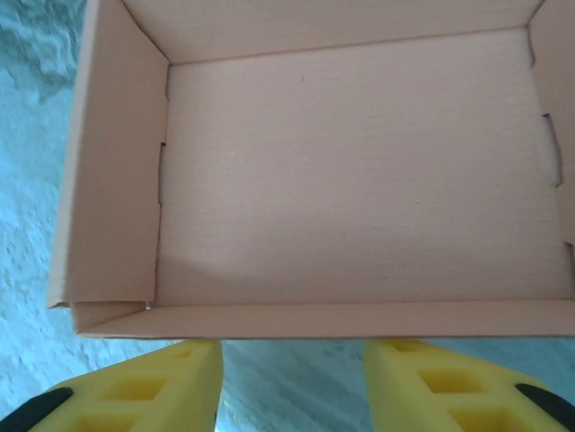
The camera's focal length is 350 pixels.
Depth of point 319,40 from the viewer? ~136 millimetres
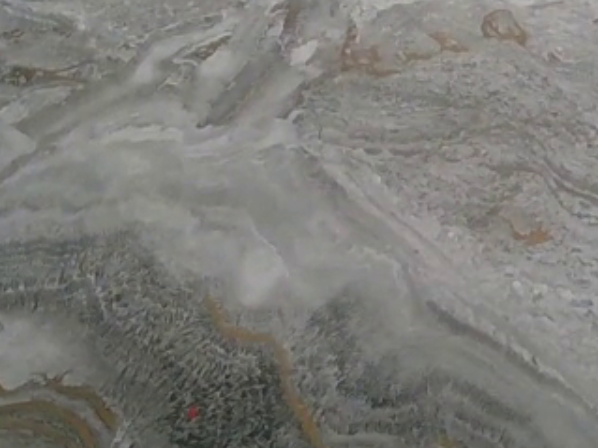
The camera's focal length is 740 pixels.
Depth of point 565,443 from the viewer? ~149 millimetres
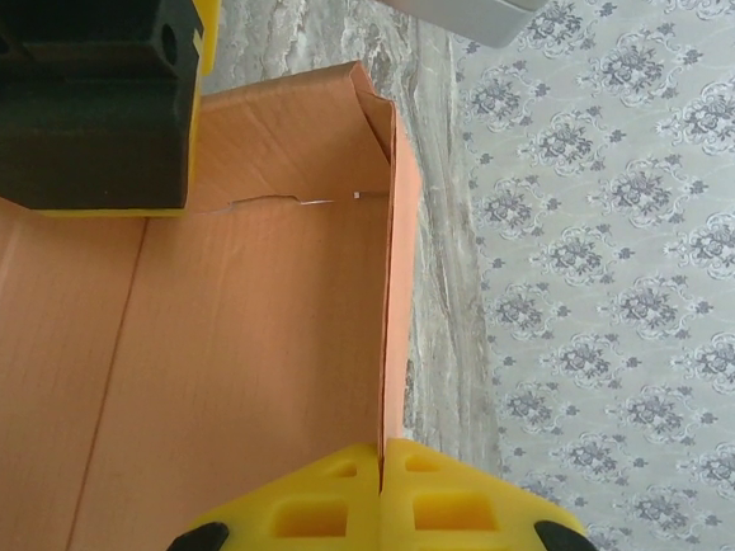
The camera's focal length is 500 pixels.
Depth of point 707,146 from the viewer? ~446 millimetres
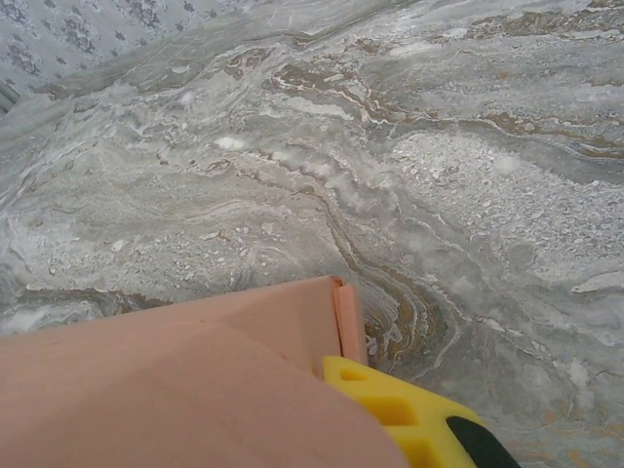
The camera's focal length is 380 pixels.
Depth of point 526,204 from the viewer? ~181 millimetres
